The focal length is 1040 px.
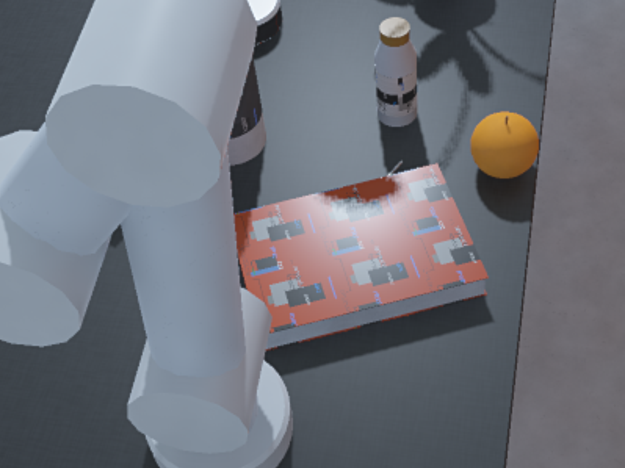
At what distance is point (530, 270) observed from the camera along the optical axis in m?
1.893

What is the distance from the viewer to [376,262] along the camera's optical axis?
981 millimetres

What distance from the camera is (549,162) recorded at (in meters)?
2.047

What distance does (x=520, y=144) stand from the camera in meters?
1.023

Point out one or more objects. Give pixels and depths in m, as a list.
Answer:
- book (357, 255): 0.987 m
- bottle (395, 74): 1.064 m

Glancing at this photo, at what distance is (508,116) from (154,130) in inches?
22.66

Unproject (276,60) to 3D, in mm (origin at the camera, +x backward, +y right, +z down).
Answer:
(-1207, -42, -202)

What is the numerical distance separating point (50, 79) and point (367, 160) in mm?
401

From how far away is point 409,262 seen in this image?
978 millimetres

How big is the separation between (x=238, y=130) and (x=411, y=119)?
190 mm

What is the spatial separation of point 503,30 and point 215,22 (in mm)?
708

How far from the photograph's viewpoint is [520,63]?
1.169 m

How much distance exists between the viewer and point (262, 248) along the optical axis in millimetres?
1002

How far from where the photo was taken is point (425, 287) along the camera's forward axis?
959 mm

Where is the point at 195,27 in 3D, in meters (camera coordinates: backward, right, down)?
(-0.549, -0.062, -0.110)
